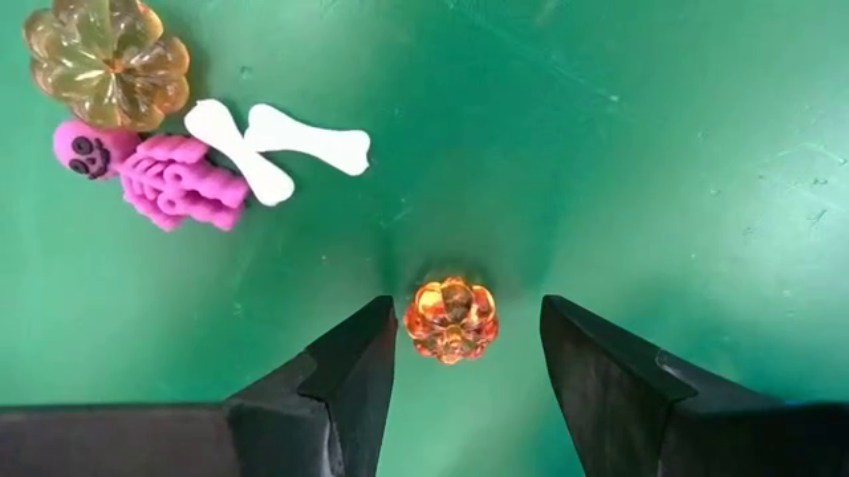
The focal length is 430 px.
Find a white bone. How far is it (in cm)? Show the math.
Position in the image: (279, 133)
Opposite edges: (248, 124), (366, 154)
Size in pixels = sqrt((366 - 248)^2 + (154 - 124)^2) = 122 px
Physical size ≈ 2.5 cm
Distance = focal length * physical size / size in pixels = 430 * 2.5 / 122 = 8.8 cm
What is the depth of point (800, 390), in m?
0.137
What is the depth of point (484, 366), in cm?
12.7
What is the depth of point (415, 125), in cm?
9.1
